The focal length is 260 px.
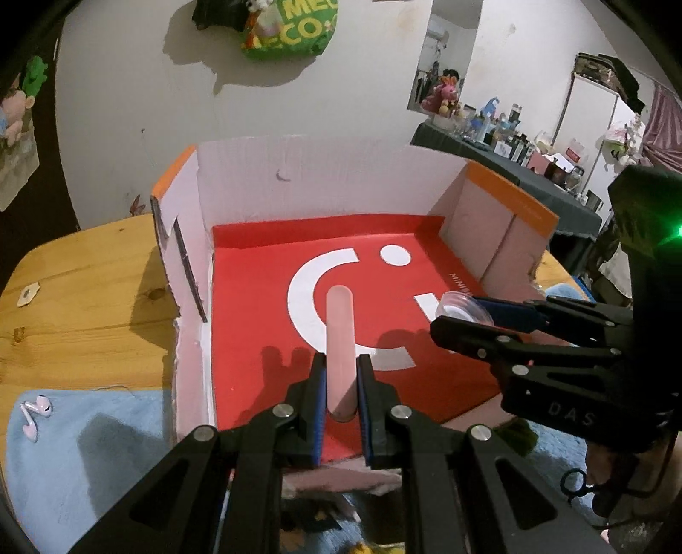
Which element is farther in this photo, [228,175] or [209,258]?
[209,258]

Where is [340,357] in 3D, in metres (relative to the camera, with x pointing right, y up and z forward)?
(0.000, -0.026, 0.109)

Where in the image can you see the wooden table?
(85, 277)

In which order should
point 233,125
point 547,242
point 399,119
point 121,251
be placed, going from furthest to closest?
point 399,119 → point 233,125 → point 121,251 → point 547,242

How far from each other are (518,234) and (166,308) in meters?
0.326

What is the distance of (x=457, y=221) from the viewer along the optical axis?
283 millimetres

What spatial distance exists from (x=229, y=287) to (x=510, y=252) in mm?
264

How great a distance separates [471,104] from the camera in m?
1.001

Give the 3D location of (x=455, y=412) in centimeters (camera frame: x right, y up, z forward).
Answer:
(7.7, -7.9, 15.2)

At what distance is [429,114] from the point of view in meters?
1.049

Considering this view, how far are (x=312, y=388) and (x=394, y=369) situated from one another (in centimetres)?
9.4

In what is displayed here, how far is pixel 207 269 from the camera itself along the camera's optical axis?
204mm

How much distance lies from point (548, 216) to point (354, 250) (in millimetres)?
192

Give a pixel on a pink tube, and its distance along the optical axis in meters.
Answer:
(340, 341), 0.112 meters

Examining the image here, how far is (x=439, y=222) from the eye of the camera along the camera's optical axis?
11.50 inches

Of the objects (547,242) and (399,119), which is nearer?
(547,242)

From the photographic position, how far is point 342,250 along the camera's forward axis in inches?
10.19

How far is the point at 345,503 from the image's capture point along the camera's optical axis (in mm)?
100

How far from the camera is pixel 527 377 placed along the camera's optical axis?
7.4 centimetres
